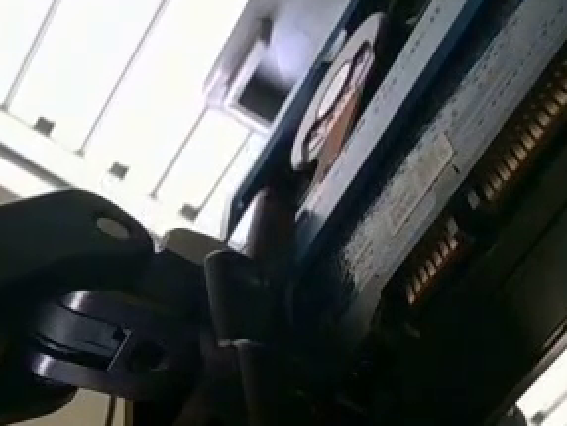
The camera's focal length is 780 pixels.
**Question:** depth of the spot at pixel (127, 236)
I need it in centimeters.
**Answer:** 10.7 cm.

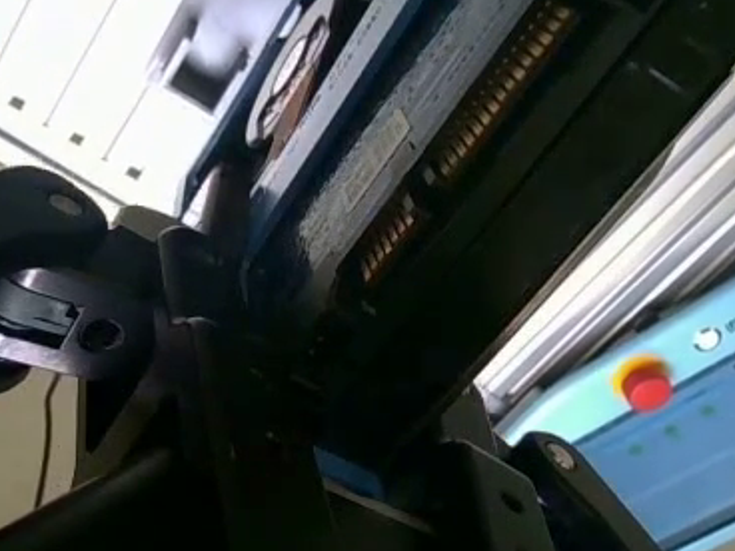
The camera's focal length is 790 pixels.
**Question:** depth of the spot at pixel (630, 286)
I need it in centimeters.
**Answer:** 56.5 cm.

